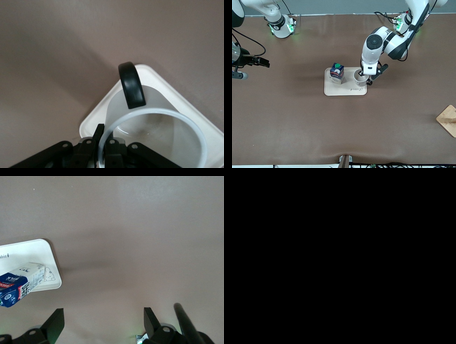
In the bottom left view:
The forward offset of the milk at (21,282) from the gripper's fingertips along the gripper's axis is 26 centimeters.
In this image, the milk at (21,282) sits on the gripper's left.
